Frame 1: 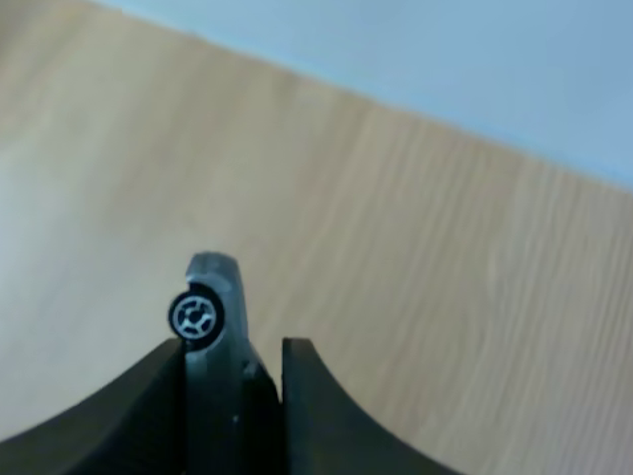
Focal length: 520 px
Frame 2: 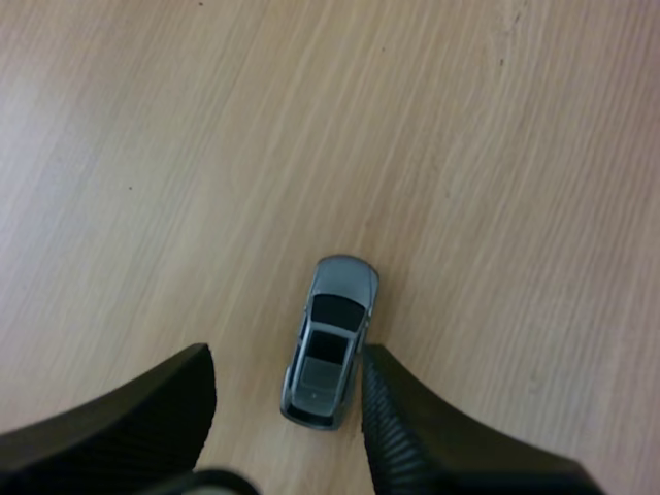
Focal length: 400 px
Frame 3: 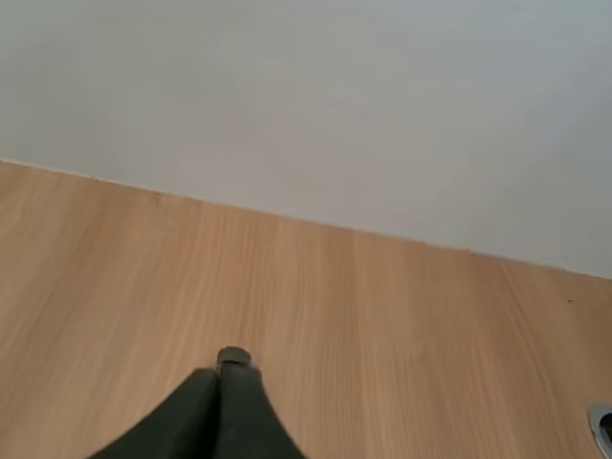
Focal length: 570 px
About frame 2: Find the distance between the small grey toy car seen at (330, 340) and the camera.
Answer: The small grey toy car seen at (330, 340) sits about 5.8 inches away.
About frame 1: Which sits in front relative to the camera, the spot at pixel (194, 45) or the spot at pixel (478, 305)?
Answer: The spot at pixel (478, 305) is nearer.
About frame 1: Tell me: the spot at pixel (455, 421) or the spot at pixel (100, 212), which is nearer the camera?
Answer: The spot at pixel (455, 421), I think.
